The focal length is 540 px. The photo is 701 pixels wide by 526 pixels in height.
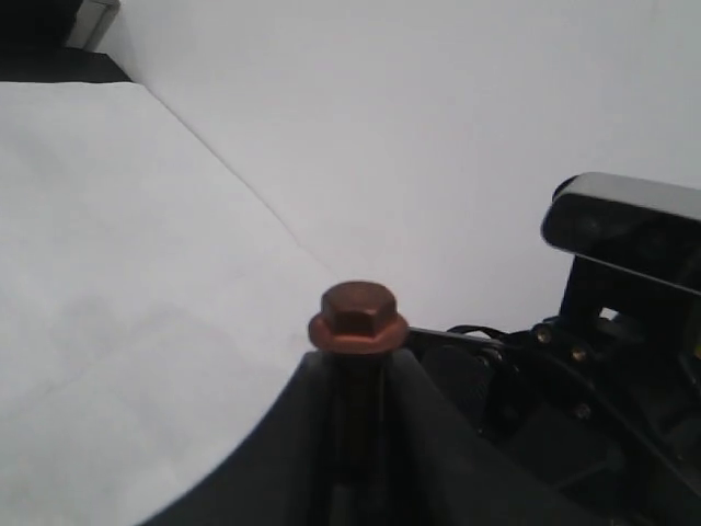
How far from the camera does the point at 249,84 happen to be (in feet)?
2.18

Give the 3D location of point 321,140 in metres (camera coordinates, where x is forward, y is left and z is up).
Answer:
(0.652, 0.036, 0.119)

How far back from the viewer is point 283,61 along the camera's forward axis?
64.1 centimetres

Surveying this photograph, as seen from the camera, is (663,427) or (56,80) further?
(56,80)

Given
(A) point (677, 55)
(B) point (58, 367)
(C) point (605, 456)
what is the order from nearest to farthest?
(C) point (605, 456), (B) point (58, 367), (A) point (677, 55)

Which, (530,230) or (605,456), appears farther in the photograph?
(530,230)

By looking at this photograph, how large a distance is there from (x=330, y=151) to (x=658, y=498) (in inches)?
21.32

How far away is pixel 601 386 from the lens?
0.554ft

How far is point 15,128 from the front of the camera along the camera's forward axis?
50.3 centimetres

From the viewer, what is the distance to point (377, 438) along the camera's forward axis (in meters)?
0.10

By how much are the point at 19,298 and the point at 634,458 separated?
39.7 cm

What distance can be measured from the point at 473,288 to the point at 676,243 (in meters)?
0.48

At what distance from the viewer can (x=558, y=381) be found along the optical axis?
0.566 feet

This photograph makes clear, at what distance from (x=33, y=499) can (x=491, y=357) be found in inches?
11.35

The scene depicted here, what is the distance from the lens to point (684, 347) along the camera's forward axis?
0.574ft

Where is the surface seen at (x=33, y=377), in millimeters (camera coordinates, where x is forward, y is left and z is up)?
(361, 210, -91)

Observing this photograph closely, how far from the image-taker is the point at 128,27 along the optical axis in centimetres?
69.7

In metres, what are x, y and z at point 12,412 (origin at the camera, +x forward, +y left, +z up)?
(0.337, 0.209, -0.107)

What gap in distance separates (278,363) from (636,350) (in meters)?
0.39

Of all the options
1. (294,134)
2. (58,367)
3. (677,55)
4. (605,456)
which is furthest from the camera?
(294,134)

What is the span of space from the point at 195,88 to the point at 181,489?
1.594 ft

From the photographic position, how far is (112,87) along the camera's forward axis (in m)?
0.66

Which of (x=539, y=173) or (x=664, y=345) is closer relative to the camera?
(x=664, y=345)
